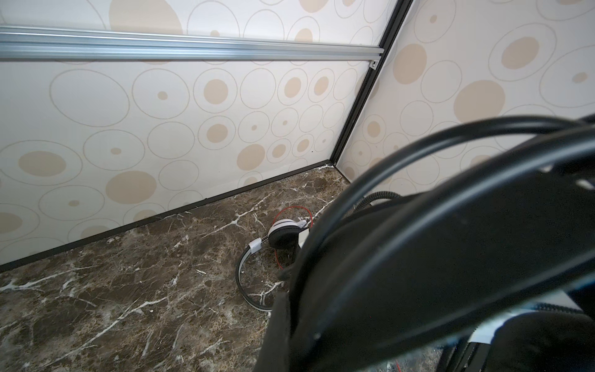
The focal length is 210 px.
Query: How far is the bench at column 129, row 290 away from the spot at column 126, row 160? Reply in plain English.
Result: About 11.0 inches, straight-line.
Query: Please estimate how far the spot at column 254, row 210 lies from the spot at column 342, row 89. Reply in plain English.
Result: Close to 19.4 inches.
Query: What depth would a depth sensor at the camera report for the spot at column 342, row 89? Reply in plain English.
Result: It's about 28.7 inches away.
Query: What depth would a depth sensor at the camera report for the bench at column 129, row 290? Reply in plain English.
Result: About 18.7 inches.
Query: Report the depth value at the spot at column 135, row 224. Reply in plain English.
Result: Roughly 22.8 inches.
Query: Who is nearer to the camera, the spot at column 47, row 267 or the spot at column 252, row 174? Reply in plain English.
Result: The spot at column 47, row 267, it seems.
